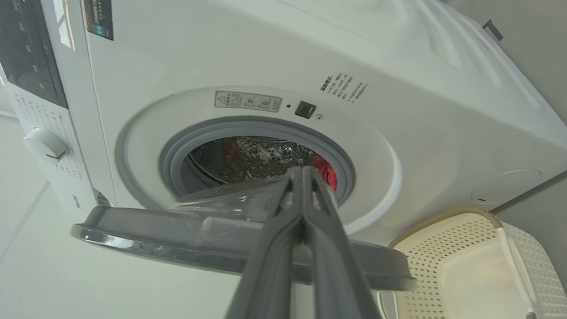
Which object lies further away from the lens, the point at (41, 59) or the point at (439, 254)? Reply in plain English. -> That's the point at (439, 254).
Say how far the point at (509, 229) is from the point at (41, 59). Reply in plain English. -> approx 25.9 inches
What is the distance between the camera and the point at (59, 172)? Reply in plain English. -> 19.7 inches, roughly.
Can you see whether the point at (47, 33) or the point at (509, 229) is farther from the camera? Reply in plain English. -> The point at (509, 229) lies farther out.
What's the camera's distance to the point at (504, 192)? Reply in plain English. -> Depth: 18.1 inches.
